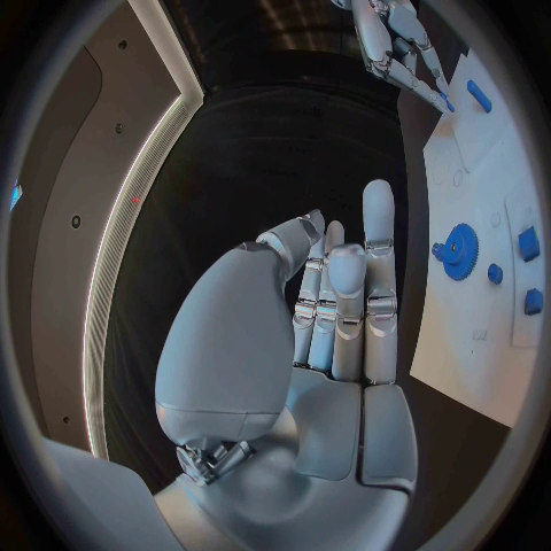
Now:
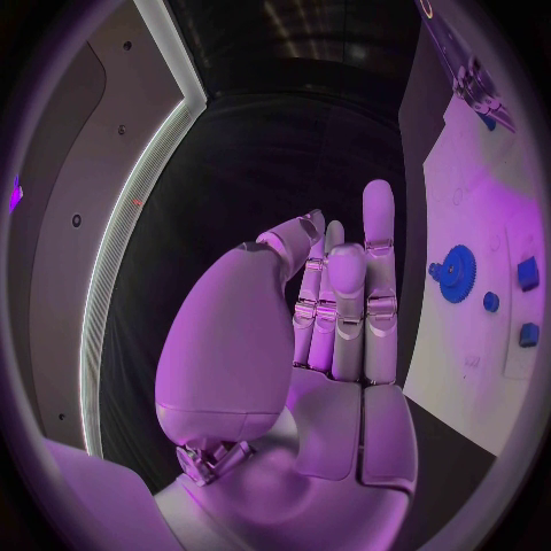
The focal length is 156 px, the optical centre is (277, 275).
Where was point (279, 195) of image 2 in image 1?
[279, 186]
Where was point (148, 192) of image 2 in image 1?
[147, 190]
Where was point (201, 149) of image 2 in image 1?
[199, 145]
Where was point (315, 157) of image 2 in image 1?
[314, 148]
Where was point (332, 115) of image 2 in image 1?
[330, 106]
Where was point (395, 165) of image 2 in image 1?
[394, 154]
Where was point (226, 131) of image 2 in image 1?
[224, 125]
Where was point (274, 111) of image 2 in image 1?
[272, 104]
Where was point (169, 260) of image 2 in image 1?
[169, 255]
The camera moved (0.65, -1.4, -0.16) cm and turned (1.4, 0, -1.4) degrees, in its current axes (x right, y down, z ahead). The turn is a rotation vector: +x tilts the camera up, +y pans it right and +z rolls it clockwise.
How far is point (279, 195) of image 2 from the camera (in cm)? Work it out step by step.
Same point in image 1: (279, 186)
Lens distortion: too large to triangulate
Depth by eye: about 59.4 cm
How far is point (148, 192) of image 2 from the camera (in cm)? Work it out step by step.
Same point in image 1: (147, 190)
Lens distortion: too large to triangulate
Depth by eye: about 89.6 cm
